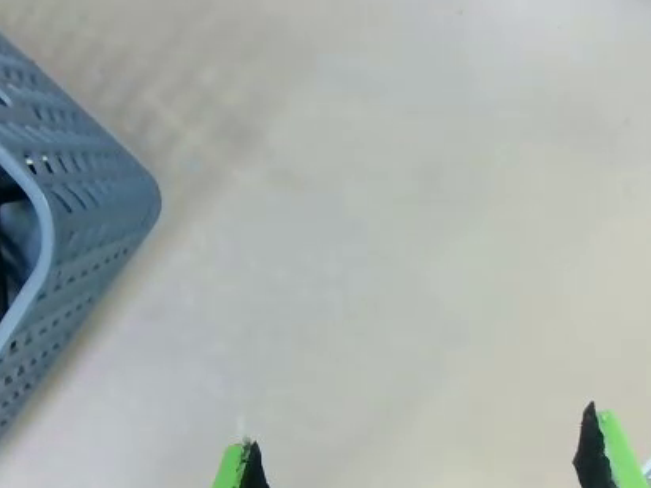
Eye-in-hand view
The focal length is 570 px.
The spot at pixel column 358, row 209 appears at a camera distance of 0.277 metres.
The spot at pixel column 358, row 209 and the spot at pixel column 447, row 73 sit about 0.079 metres from each other.
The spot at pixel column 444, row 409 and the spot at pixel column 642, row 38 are 0.221 metres apart.
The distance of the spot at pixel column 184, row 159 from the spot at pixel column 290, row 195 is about 0.056 metres.
